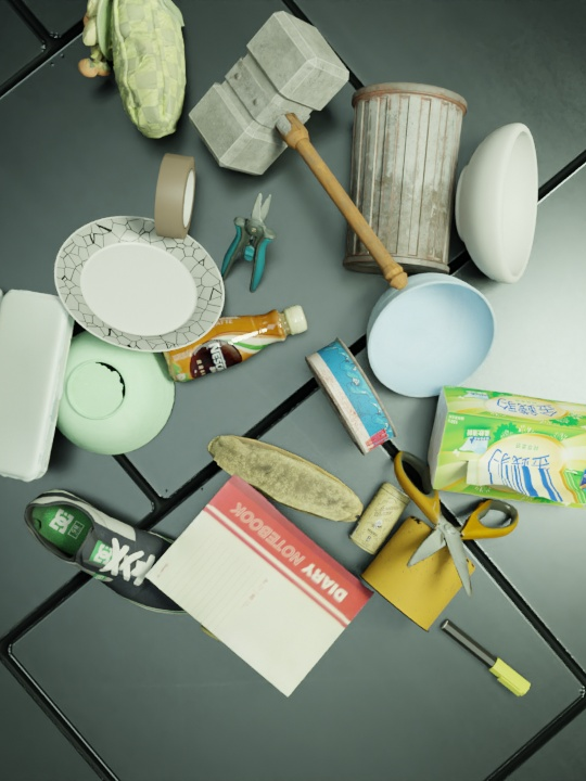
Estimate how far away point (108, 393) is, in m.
1.093
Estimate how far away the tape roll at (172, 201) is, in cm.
113.2
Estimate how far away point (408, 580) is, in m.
1.095
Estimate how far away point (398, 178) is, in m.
1.064
